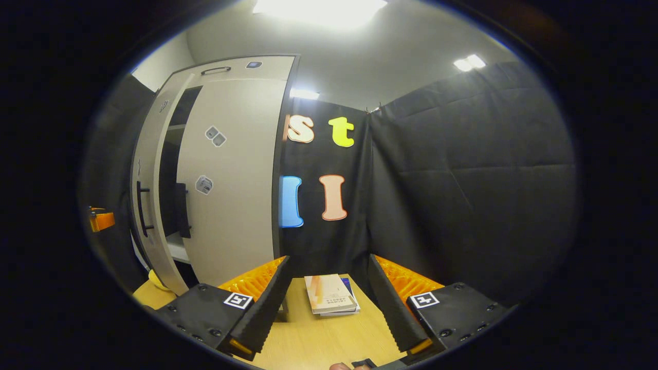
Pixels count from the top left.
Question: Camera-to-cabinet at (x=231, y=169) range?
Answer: 0.32 meters.

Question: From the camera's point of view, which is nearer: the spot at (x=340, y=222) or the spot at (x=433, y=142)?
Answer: The spot at (x=433, y=142).

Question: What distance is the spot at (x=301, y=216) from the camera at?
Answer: 0.90 meters.

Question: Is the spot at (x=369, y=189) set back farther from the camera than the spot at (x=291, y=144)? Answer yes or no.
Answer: Yes.

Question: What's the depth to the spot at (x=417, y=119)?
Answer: 0.77 meters.

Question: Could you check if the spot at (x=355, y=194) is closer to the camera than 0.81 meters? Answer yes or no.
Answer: No.

